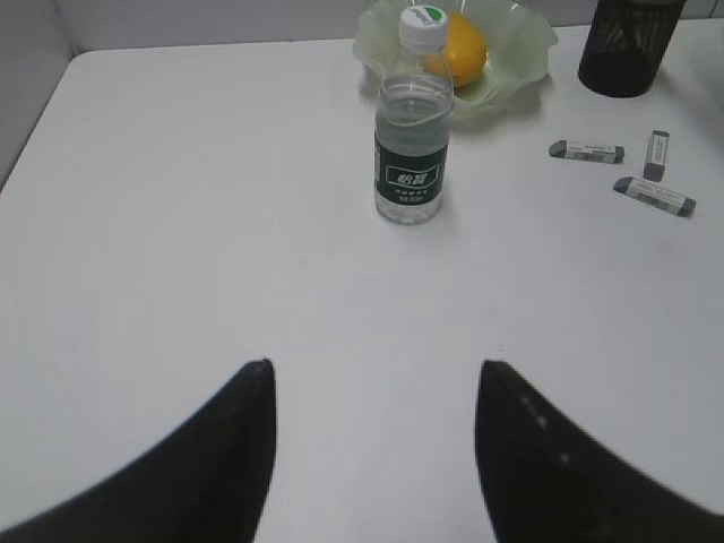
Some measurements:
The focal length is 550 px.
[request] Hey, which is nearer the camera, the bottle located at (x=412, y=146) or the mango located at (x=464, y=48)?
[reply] bottle
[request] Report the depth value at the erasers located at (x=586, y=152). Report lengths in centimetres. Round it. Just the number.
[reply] 53
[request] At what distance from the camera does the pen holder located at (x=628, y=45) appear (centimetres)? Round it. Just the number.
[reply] 56
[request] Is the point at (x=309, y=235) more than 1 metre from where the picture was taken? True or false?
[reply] False
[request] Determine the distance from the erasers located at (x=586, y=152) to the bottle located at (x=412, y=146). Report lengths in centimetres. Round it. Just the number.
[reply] 21
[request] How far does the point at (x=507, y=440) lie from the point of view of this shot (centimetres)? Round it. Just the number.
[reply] 10
